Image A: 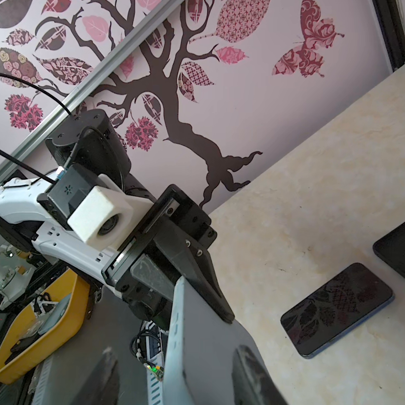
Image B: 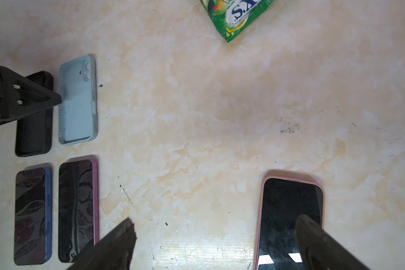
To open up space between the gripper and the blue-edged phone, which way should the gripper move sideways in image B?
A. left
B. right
B. right
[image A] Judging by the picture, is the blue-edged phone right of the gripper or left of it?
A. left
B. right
B. right
